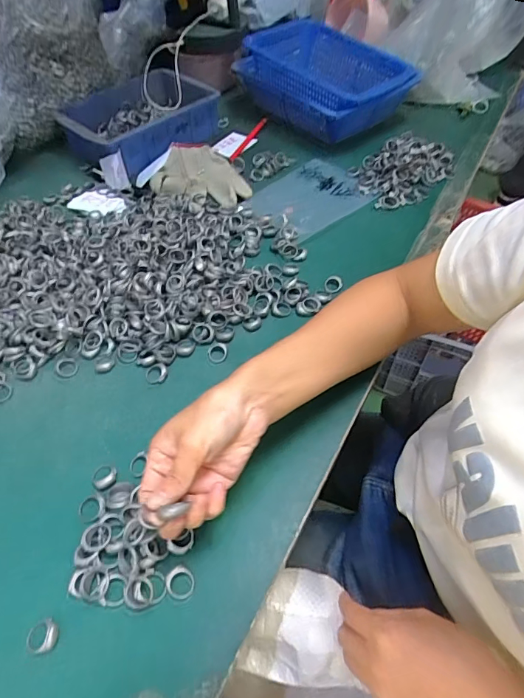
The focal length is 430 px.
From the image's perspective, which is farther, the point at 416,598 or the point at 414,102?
the point at 414,102

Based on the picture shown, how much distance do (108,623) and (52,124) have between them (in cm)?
80.4

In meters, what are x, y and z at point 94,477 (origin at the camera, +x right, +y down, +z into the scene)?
(-0.152, 0.117, 0.385)

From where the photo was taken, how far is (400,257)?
57.5cm

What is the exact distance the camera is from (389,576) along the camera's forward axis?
17.24 inches

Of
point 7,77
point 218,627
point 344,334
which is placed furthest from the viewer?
point 7,77

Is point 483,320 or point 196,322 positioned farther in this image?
point 196,322

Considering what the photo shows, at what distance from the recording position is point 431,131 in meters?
0.74

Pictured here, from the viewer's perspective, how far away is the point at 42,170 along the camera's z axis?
75.3cm

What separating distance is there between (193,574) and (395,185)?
0.59 metres

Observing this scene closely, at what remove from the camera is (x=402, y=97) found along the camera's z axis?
77.5 cm

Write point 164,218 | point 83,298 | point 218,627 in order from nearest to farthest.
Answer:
point 218,627
point 83,298
point 164,218

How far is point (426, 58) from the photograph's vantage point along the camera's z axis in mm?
801

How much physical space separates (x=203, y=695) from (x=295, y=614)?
117mm

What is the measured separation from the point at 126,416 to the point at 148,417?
0.89 inches

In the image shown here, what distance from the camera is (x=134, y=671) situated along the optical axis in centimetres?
30.2

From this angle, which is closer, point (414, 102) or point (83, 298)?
point (83, 298)

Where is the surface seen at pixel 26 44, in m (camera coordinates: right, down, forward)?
(-0.408, -0.529, 0.739)

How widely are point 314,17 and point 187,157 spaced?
47.3 cm

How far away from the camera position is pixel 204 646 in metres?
0.31

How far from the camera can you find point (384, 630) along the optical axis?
0.30m

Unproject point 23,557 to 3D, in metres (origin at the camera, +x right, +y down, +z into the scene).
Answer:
(-0.198, 0.174, 0.355)

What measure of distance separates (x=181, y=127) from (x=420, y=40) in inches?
18.98
